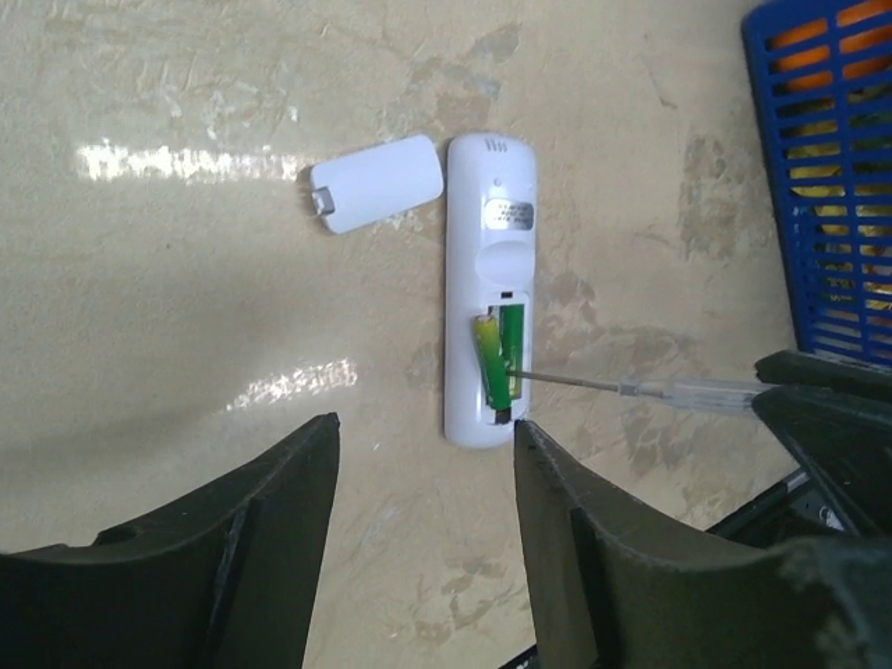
[request] With the basket @ (818, 55) as reference, answer right or left: where is the green battery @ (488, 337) in the image?
[reply] left
[request] Up or down in the image: which way must the green battery move to reach the basket @ (818, 55)?
[reply] up
